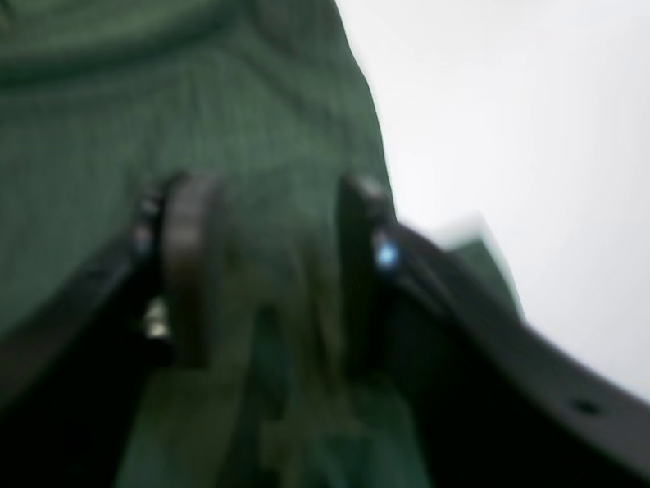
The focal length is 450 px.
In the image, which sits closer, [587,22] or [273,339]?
[273,339]

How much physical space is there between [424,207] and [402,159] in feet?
0.101

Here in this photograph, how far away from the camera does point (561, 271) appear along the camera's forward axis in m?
0.262

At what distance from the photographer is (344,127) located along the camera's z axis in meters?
0.243

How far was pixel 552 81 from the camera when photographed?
287 millimetres

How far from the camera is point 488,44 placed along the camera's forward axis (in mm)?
288

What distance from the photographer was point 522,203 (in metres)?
0.268

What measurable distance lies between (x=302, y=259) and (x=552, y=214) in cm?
14.8

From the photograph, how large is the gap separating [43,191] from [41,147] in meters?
0.024

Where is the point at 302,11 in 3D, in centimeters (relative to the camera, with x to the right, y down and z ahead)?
(-1.3, -13.3, 25.7)

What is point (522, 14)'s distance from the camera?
0.296 metres

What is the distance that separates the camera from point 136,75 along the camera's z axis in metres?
0.234

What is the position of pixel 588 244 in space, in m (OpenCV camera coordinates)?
(0.145, 0.001, 0.267)

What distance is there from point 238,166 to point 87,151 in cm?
8.0

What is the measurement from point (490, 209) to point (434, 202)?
0.032 m

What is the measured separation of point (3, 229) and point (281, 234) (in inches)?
5.55

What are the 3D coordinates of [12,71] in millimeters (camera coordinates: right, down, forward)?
(-168, -93, 223)

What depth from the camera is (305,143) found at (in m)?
0.237

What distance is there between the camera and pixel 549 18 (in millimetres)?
297
